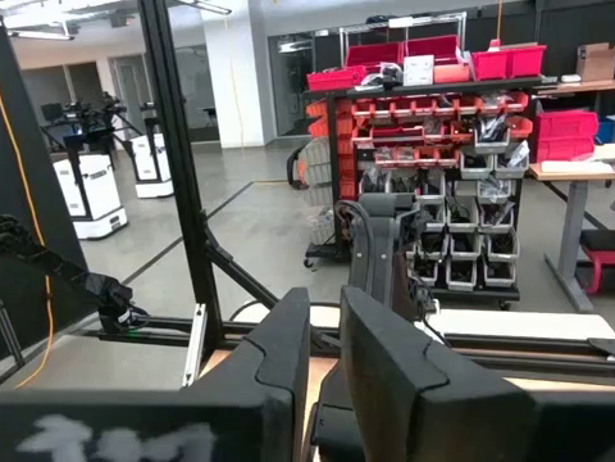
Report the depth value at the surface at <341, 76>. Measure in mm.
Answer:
Approx. 2500 millimeters.
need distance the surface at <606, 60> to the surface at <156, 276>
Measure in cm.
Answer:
Approx. 414.9 centimeters.
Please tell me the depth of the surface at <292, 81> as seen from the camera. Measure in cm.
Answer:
Approx. 554.3 centimeters.
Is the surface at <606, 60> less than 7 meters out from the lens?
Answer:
Yes.
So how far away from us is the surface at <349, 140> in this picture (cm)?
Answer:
Approx. 250.9 centimeters.
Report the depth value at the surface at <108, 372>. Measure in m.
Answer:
Approx. 2.095 meters.
